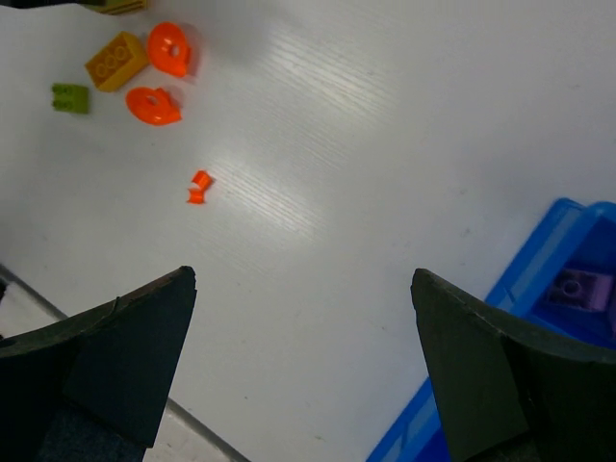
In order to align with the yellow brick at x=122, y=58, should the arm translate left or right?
left
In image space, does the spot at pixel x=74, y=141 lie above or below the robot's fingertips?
Above.
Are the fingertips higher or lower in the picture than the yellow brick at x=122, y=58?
Lower.
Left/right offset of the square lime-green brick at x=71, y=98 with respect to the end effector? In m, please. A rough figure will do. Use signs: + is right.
-0.27
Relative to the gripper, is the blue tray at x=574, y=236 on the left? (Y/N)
N.
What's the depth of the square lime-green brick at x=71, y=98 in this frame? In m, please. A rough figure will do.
0.43
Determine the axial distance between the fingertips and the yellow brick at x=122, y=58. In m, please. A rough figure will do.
0.31
